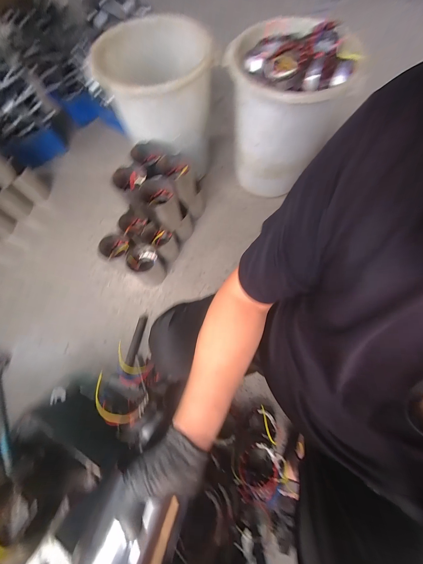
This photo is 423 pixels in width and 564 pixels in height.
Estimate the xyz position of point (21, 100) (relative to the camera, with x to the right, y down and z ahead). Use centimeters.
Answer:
(-88.3, -84.6, 100.8)

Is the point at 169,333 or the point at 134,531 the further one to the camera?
the point at 169,333

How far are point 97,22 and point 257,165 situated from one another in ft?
2.919

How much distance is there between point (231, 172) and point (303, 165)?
478 millimetres

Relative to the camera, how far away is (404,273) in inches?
6.46

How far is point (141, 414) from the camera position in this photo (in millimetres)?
632

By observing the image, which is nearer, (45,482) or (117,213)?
(45,482)

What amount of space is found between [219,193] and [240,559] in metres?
1.262

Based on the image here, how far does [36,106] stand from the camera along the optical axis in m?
1.070

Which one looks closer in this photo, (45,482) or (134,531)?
(134,531)

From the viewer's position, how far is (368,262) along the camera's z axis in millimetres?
177

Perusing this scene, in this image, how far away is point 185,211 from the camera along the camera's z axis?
0.891 m

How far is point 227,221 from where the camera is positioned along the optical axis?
1.037 metres

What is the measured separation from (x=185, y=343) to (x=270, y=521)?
66.8 cm

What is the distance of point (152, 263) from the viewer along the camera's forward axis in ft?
2.977

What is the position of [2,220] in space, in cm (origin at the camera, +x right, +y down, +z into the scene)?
(-99.7, -29.3, 103.4)

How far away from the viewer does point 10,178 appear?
97.2 cm

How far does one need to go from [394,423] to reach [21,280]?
1.332 meters

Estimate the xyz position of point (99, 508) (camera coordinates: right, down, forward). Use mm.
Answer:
(-235, 474, 453)

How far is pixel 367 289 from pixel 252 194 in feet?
3.198

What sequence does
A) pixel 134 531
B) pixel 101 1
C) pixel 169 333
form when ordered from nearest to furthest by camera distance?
pixel 134 531
pixel 169 333
pixel 101 1

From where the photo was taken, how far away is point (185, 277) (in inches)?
37.52

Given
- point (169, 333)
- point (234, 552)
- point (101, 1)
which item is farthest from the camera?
point (101, 1)
